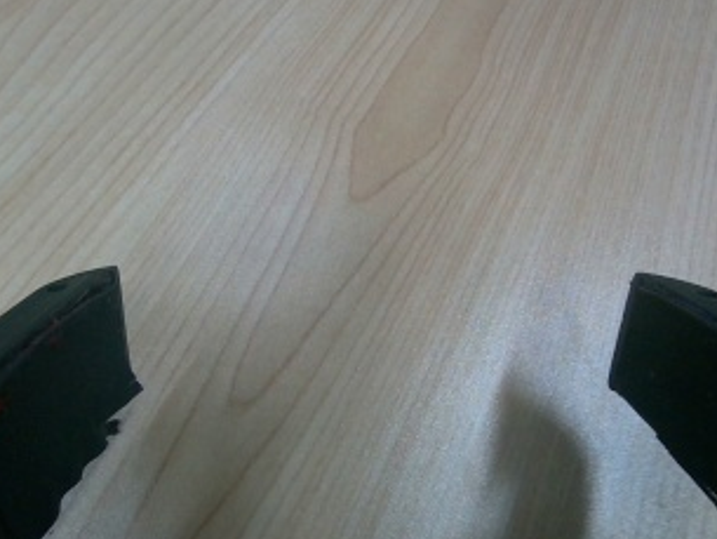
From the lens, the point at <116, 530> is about 91 mm away.
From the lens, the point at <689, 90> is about 160 mm away.
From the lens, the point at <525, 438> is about 106 mm away.
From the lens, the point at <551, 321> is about 119 mm away.
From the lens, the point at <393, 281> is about 121 mm away.
